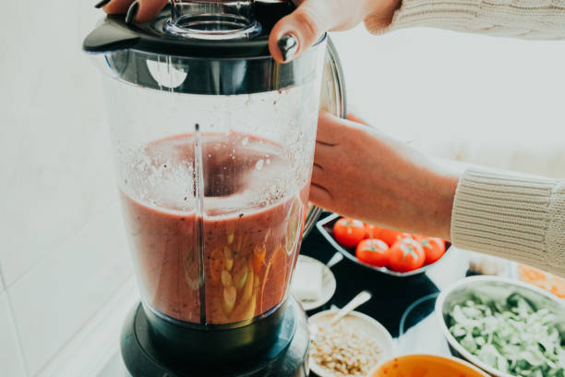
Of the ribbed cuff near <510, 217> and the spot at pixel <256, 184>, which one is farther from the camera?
The ribbed cuff near <510, 217>.

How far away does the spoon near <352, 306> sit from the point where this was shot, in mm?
855 millimeters.

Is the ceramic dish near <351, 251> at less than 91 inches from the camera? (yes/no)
Yes.

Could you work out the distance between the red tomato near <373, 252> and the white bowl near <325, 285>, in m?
0.076 meters.

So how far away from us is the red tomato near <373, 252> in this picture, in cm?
92.5 centimeters.

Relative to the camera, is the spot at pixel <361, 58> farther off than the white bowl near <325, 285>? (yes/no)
Yes.

